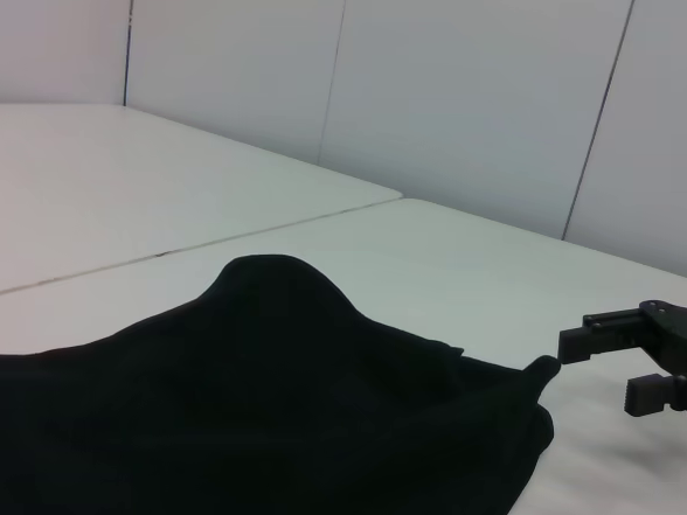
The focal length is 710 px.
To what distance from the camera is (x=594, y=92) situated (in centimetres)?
84.3

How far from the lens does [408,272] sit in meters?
0.658

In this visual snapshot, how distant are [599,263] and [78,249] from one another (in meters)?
0.552

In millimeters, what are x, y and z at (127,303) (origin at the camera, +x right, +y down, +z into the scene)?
(-148, 31, 486)

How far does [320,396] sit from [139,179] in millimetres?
478

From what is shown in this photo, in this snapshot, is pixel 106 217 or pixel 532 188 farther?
pixel 532 188

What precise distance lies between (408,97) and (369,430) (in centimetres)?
66.0

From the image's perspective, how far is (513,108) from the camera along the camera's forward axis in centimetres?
89.2

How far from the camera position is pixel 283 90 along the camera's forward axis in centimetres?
104.4

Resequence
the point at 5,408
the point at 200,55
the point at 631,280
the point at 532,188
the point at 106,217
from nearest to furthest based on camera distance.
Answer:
the point at 5,408 → the point at 106,217 → the point at 631,280 → the point at 532,188 → the point at 200,55

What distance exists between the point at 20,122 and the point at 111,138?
0.122 m

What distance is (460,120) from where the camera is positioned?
928 mm

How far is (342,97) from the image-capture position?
100.1 centimetres

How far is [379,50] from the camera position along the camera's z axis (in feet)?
3.146

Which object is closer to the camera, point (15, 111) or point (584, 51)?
point (584, 51)

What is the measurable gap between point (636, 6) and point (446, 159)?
27.8cm

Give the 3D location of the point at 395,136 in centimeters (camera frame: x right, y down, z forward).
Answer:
(7.1, -16.6, 97.7)

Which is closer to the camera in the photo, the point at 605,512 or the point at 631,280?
the point at 605,512

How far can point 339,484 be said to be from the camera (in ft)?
1.075

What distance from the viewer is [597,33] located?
0.827 meters

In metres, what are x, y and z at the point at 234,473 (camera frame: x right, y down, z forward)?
(-0.050, 0.099, 0.324)

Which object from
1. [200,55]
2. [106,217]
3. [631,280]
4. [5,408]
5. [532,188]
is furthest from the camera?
[200,55]

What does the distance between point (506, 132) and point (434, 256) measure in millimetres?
264
